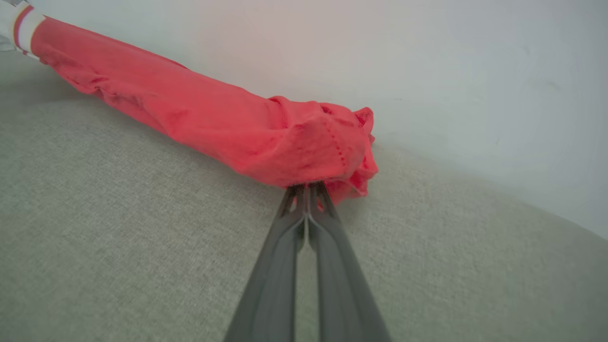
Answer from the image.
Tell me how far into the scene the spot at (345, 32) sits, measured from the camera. ~13.3 inches.
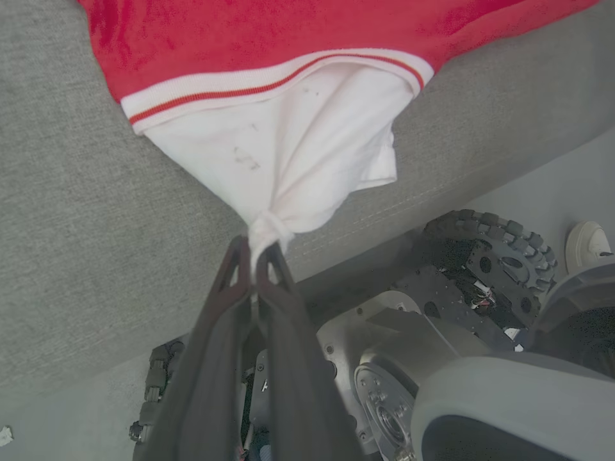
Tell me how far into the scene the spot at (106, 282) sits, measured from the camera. ~5.8 inches.
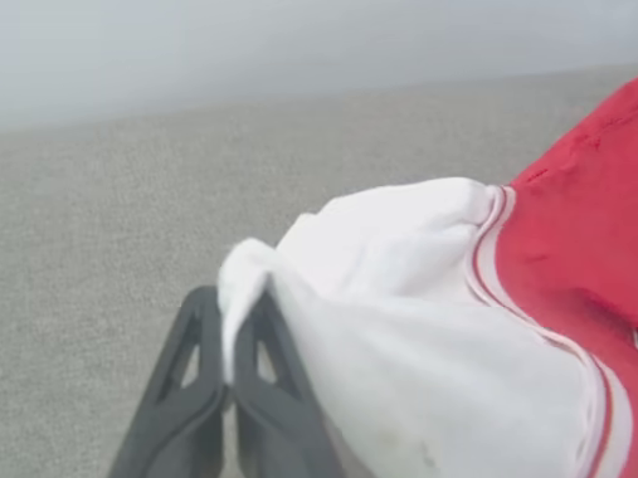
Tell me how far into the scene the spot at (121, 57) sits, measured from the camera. ~23.3 inches.
